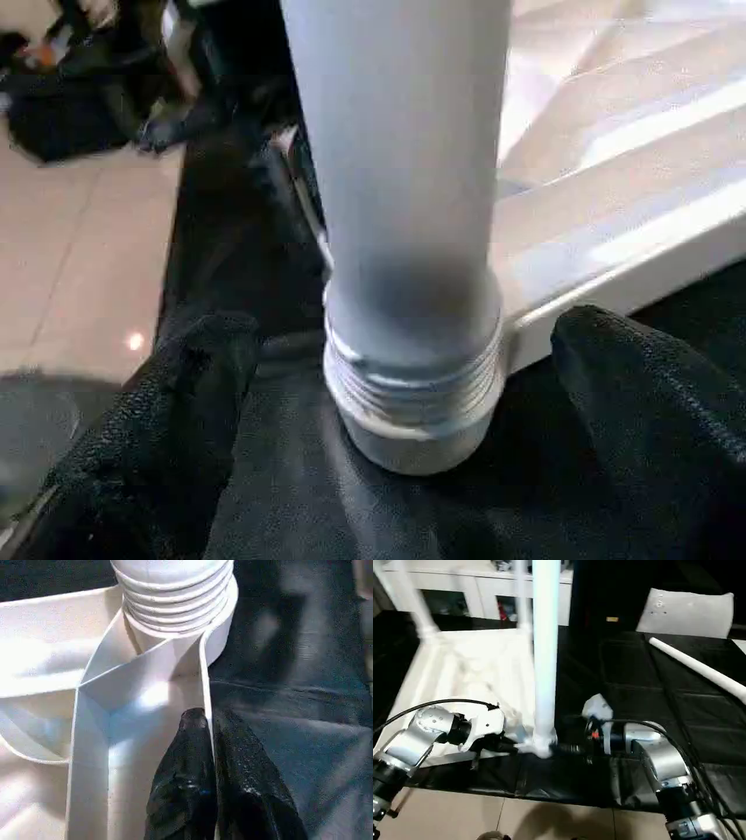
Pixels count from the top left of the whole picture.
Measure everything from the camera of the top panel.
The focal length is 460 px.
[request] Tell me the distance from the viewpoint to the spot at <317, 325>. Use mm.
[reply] around 233 mm
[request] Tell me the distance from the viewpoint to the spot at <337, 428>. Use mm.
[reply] around 198 mm
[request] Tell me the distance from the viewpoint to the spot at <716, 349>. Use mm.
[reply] around 213 mm
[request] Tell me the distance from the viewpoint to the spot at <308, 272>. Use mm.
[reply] around 258 mm
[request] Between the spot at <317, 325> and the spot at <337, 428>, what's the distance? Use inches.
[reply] around 2.2 in
